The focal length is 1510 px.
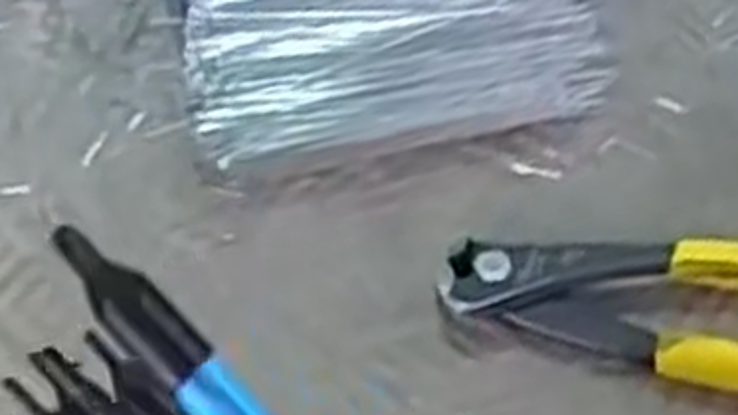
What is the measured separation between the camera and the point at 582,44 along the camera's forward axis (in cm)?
47.2

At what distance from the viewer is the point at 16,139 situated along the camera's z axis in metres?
0.489

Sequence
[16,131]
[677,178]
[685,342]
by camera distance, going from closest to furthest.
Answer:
[685,342] → [677,178] → [16,131]

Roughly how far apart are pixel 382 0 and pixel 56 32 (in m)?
0.115

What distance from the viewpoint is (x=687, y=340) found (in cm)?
39.3

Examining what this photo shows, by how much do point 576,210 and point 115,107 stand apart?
0.509 feet

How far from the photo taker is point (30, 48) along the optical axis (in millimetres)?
521

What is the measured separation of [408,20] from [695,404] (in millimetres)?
167

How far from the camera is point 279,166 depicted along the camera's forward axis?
1.532 feet

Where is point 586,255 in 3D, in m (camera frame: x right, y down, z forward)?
(0.059, 0.013, 0.412)

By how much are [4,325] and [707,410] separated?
0.649ft

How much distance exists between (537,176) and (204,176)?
0.333 feet

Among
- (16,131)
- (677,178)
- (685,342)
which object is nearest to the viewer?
(685,342)

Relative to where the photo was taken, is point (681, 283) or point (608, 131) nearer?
point (681, 283)

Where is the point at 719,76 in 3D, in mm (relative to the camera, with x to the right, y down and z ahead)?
(111, -42, 476)

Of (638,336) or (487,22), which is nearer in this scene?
(638,336)

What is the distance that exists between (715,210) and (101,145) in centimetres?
19.0

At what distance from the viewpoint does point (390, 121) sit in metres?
0.472

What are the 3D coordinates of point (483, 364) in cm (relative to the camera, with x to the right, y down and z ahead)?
(3.1, 4.3, 40.8)

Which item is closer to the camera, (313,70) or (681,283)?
(681,283)

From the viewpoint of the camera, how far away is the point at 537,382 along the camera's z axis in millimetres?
401

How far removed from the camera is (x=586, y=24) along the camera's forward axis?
476mm

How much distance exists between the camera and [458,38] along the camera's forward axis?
485 mm
